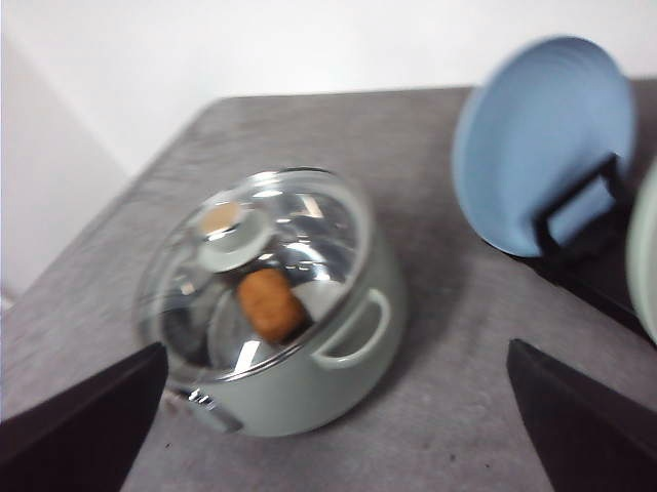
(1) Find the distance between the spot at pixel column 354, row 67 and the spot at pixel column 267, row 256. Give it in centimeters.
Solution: Just about 45.0 cm.
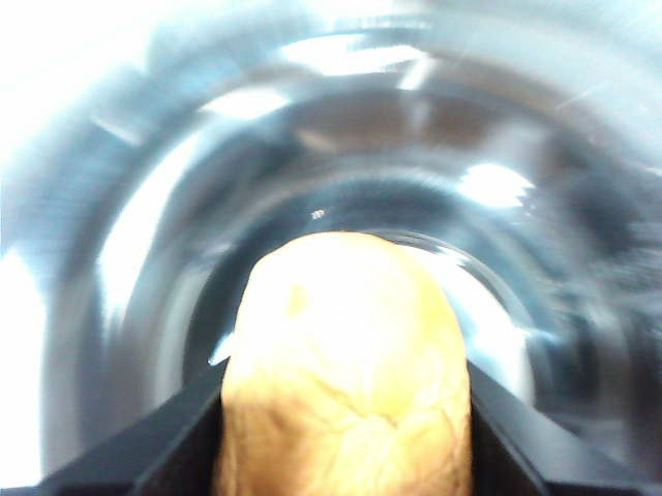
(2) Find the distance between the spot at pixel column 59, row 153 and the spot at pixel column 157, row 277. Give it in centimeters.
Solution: Just about 5.5 cm.
